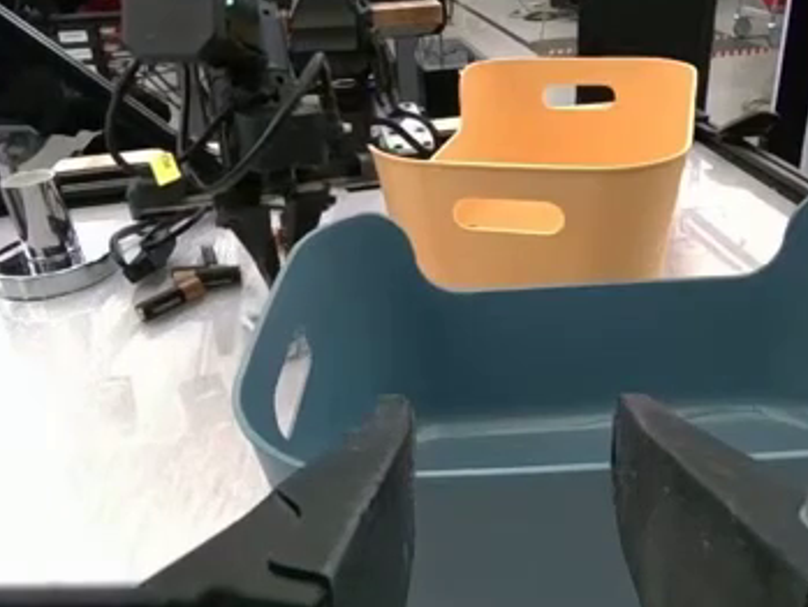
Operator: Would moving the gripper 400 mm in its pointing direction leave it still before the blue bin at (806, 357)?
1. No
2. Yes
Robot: 1. No
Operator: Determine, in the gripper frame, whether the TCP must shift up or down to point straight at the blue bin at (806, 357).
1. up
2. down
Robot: 2. down
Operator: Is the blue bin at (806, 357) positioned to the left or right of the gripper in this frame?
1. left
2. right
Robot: 2. right
